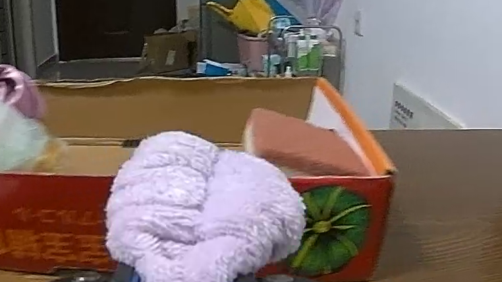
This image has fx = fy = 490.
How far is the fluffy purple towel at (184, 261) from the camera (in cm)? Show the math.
Actual size: about 4.2 cm
Endpoints: (112, 260), (274, 263)
Size in the image = sqrt((274 - 112)^2 + (263 - 260)^2) = 162 px
Depth = focal length * actual size / size in the image = 490 * 4.2 / 162 = 12.7 cm
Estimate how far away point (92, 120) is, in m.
0.49
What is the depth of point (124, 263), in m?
0.12
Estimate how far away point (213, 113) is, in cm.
47.9
